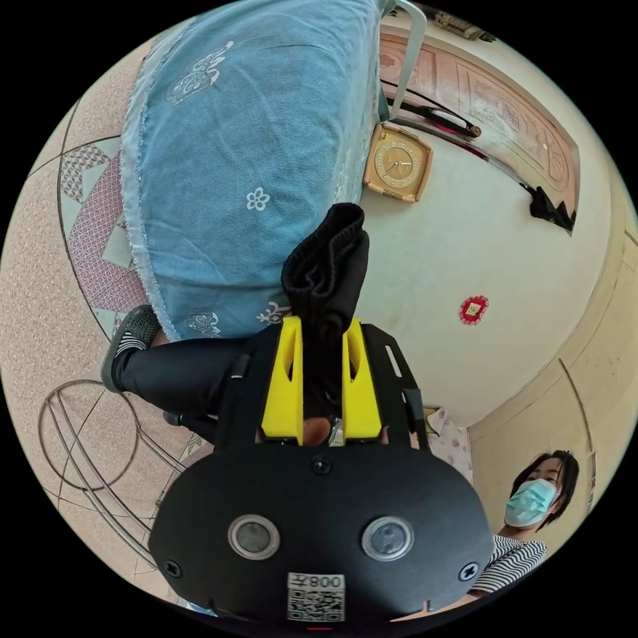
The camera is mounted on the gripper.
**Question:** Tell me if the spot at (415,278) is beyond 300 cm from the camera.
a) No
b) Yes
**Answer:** a

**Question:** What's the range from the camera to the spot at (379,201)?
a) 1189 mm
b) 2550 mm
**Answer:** a

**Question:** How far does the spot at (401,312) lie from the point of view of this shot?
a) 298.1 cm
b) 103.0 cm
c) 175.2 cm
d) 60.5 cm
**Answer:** c

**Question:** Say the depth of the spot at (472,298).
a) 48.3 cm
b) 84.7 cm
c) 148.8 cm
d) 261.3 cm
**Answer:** c

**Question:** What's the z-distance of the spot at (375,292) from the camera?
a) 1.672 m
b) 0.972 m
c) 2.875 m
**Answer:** a

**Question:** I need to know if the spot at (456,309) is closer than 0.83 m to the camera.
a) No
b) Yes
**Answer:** a

